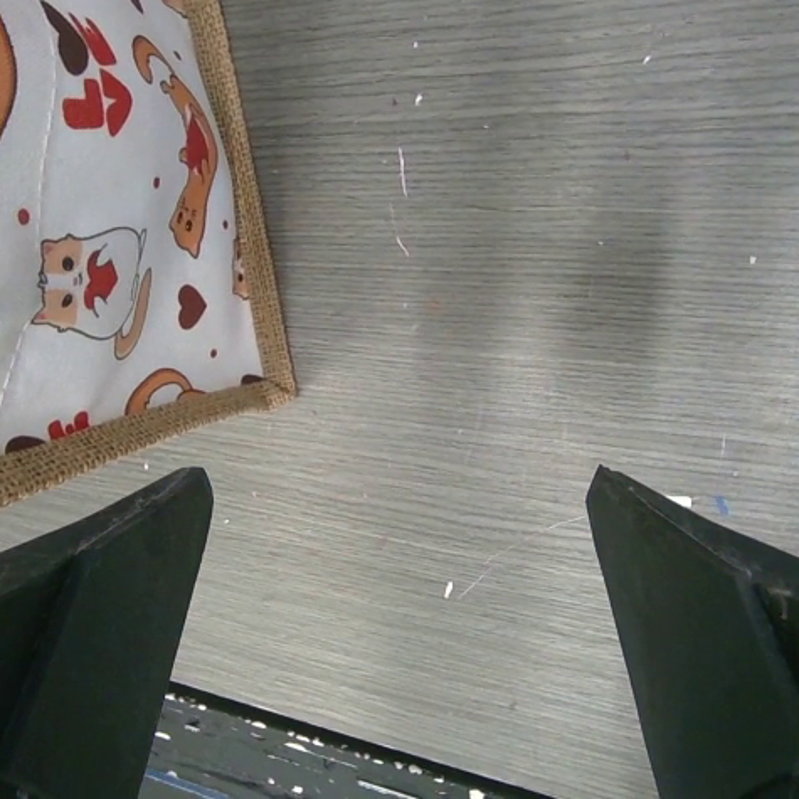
Prompt: What is the distance that the fingertips are from the canvas bag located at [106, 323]?
[a] 10.3 cm
[b] 5.3 cm
Response: a

